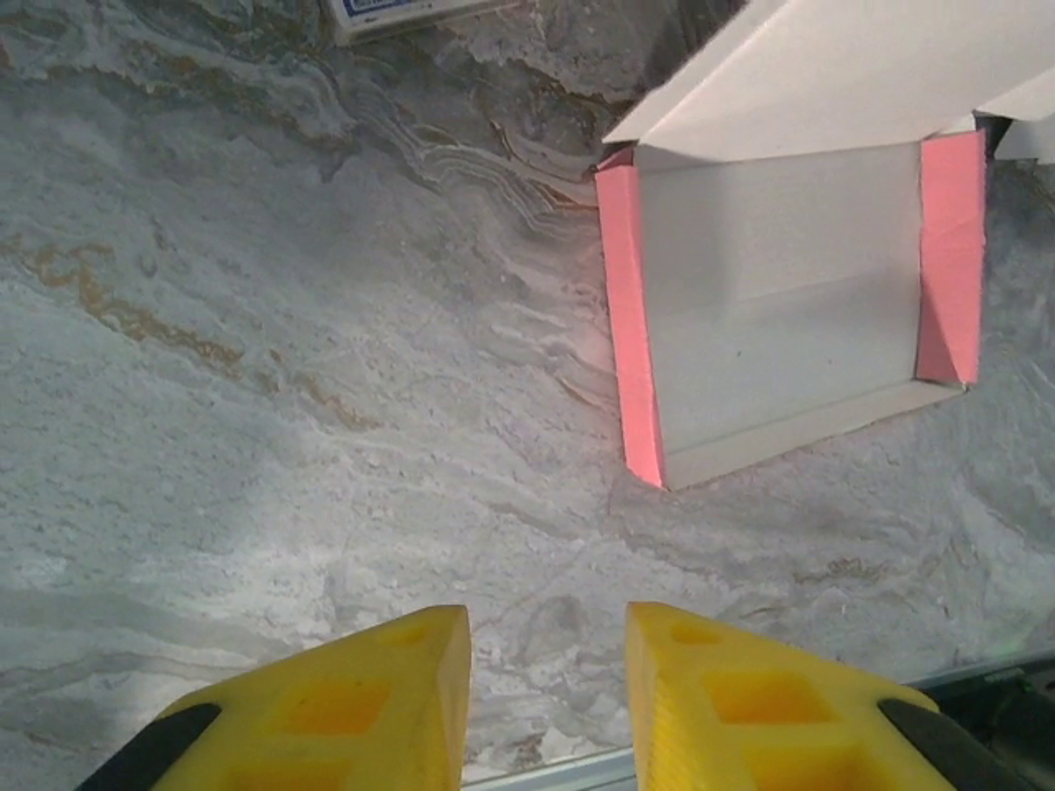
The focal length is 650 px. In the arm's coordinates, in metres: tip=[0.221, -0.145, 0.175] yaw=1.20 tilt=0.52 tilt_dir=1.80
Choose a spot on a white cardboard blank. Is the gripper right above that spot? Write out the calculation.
White cardboard blank: pixel (800, 74)
Going straight down, the gripper lands at: (355, 425)
Error right in the image ≈ 0.140 m
Error up in the image ≈ 0.121 m
Image right, in the arm's axes = (cos(yaw), sin(yaw)) = (cos(1.20), sin(1.20)) = (0.362, 0.932)
Image up, in the arm's axes = (-sin(yaw), cos(yaw)) = (-0.932, 0.362)
Move = error right · image right + error up · image up = 0.140 · (0.362, 0.932) + 0.121 · (-0.932, 0.362) = (-0.062, 0.174) m
Goal = tip + move = (0.221, -0.145) + (-0.062, 0.174) = (0.159, 0.029) m
Length of the move = √((-0.062)² + 0.174²) = 0.185 m
Lined up (within 0.02 m)? 0.185 ≥ 0.02, so no
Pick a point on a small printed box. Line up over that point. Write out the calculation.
Small printed box: pixel (360, 23)
Going straight down, the gripper lands at: (355, 425)
Error right in the image ≈ 0.003 m
Error up in the image ≈ 0.132 m
Image right, in the arm's axes = (cos(yaw), sin(yaw)) = (cos(1.20), sin(1.20)) = (0.362, 0.932)
Image up, in the arm's axes = (-sin(yaw), cos(yaw)) = (-0.932, 0.362)
Move = error right · image right + error up · image up = 0.003 · (0.362, 0.932) + 0.132 · (-0.932, 0.362) = (-0.122, 0.051) m
Goal = tip + move = (0.221, -0.145) + (-0.122, 0.051) = (0.099, -0.094) m
Length of the move = √((-0.122)² + 0.051²) = 0.132 m
Lined up to begin with (within 0.02 m)? 0.132 ≥ 0.02, so no
